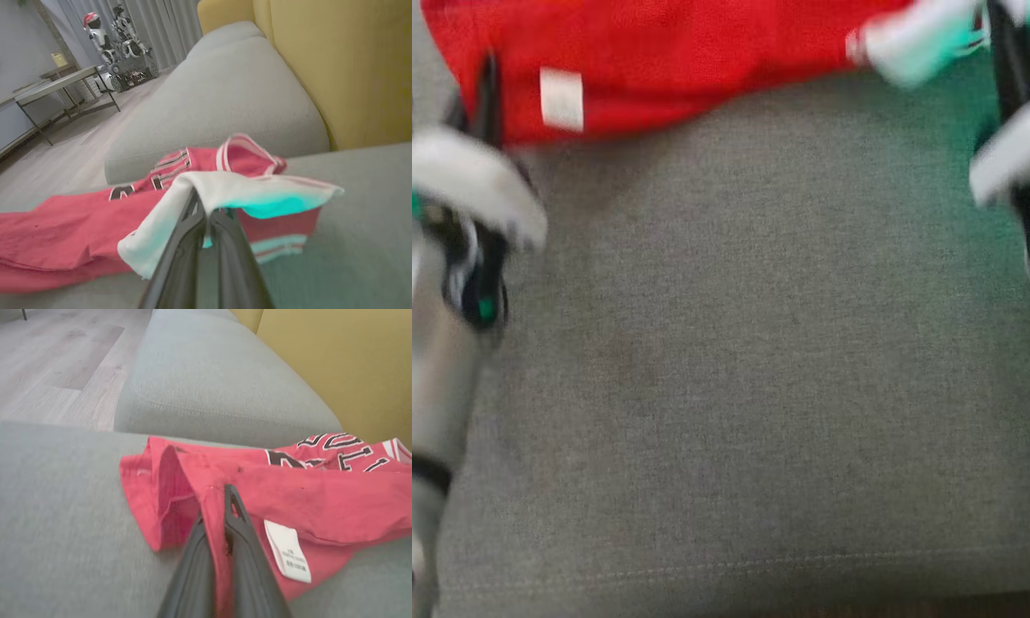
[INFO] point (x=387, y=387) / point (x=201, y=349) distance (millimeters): 492
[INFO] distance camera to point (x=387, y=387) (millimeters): 473
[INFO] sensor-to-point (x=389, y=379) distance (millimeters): 468
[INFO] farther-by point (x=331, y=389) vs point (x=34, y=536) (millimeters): 492
